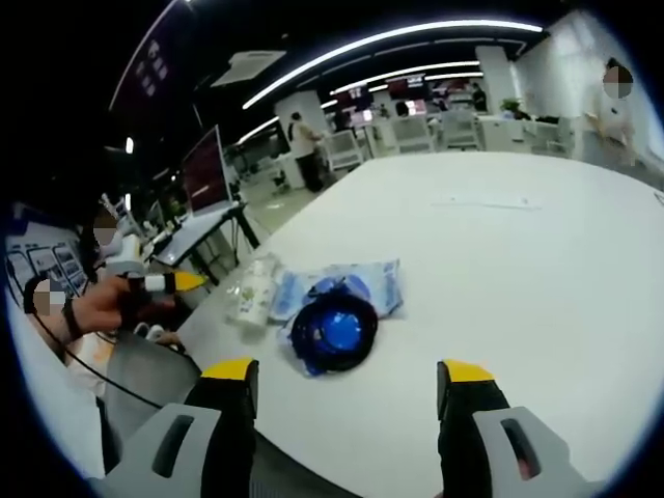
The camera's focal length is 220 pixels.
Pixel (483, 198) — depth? Estimated at 46.5 cm.
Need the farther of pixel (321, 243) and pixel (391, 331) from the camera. The farther one is pixel (321, 243).
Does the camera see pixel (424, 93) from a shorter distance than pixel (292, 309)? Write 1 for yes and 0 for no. 0
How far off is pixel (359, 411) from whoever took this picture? Looks like 19.8 cm.
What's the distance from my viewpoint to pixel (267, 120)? The camera is 390.3 cm from pixel (267, 120).
